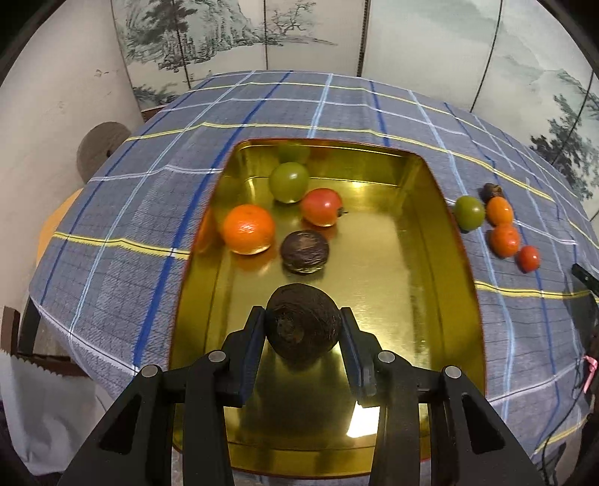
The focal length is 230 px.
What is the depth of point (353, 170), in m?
0.211
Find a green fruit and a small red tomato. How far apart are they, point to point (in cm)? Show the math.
Green fruit: at (288, 181), depth ≈ 18.6 cm
Small red tomato: at (321, 206), depth ≈ 17.7 cm
Difference across the image ≈ 3.6 cm
Depth difference = 18.6 − 17.7 = 0.9 cm
Distance = √(difference across the image² + depth difference²) = √(3.6² + 0.9²) = 3.7 cm
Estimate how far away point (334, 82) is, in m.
0.409
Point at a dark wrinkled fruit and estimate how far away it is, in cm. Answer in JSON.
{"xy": [302, 324], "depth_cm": 10.1}
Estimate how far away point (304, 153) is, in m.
0.197
